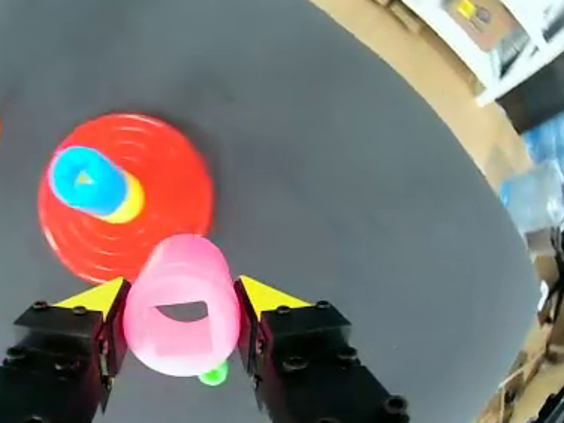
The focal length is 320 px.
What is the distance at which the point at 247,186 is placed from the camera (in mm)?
309

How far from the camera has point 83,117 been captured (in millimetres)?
274

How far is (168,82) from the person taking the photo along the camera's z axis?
300 millimetres

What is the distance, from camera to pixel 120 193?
19.8cm

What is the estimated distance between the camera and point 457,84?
1.331 m

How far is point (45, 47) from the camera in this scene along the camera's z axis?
0.873 ft

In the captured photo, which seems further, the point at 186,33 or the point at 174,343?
the point at 186,33

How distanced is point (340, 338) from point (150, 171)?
0.239 meters

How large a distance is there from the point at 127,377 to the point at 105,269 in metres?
0.121

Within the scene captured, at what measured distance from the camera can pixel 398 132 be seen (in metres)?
0.357

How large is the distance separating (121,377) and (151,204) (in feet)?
0.610

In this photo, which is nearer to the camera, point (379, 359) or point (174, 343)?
point (174, 343)

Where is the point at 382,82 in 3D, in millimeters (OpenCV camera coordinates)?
(133, -151, 360)

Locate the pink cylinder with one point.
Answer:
(178, 329)

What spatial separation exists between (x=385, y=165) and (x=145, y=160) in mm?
256

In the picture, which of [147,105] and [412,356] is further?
[412,356]

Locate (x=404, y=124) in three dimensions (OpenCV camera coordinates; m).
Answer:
(0.156, -0.098, 0.360)

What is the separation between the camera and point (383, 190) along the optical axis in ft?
1.128
